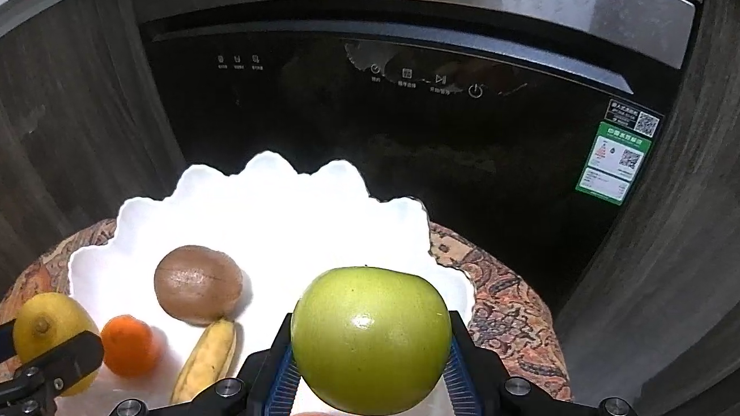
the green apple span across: 45 mm.
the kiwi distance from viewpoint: 204 mm.
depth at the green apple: 84 mm.
